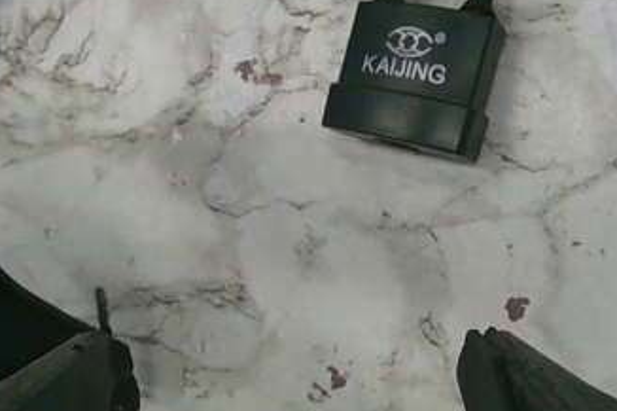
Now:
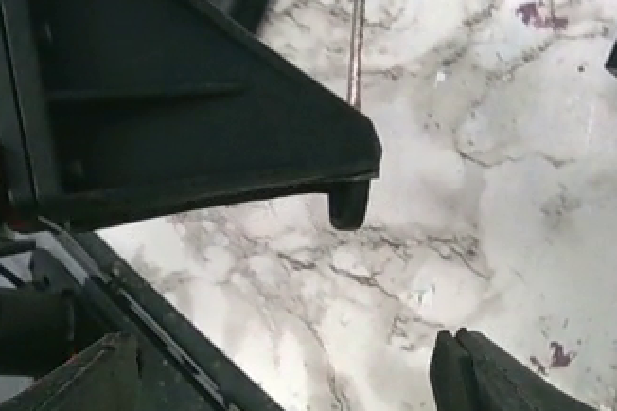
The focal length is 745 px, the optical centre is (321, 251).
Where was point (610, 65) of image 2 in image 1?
[326, 124]
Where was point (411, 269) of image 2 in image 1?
[189, 322]
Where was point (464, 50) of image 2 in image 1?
[193, 109]
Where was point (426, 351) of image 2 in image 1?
[219, 395]
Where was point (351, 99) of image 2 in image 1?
[93, 165]
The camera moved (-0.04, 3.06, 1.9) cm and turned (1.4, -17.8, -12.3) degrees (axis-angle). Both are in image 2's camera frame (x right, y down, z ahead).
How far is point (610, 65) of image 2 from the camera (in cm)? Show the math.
Match in image 1: (326, 124)
Lens distortion: small
Without the rotation = (326, 124) rotated by (-1.4, 17.8, 12.3) degrees = (591, 166)
Disparity in y = 166 − 65 = 101 px
Pixels from centre = 166 − 251 = -85 px
Depth = (focal length × move down − pixels from centre × move ahead) / disparity = (745 × 3.06 − (-85) × 1.9) / 101 = (2279.7 − (-161.5)) / 101 = 2441.2 / 101 = 24.2 cm
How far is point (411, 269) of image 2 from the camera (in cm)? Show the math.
Match in image 1: (189, 322)
Lens distortion: small
Without the rotation = (189, 322) rotated by (-1.4, 17.8, 12.3) degrees = (407, 335)
Disparity in y = 335 − 269 = 66 px
Pixels from centre = 335 − 251 = 84 px
Depth = (focal length × move down − pixels from centre × move ahead) / disparity = (745 × 3.06 − 84 × 1.9) / 66 = (2279.7 − 159.6) / 66 = 2120.1 / 66 = 32.1 cm
